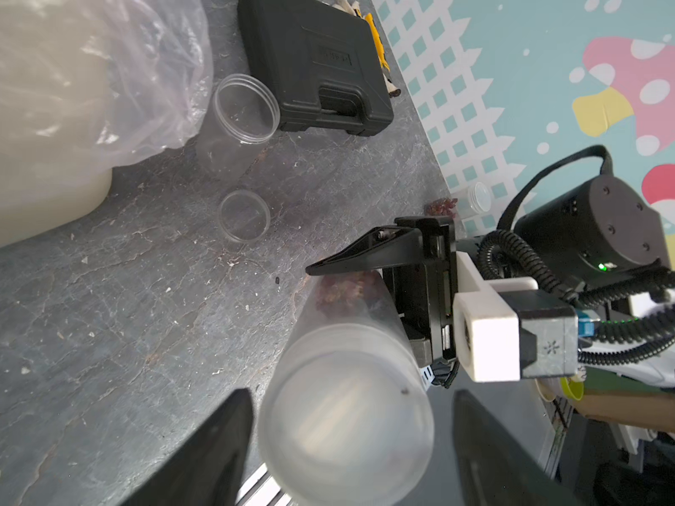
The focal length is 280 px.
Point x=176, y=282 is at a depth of 33.0 cm.
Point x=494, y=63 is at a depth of 54.8 cm.
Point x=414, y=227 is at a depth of 20.4 cm.
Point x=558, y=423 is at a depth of 76.2 cm.
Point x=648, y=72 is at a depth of 40.6 cm.
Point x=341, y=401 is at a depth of 8.6 cm.
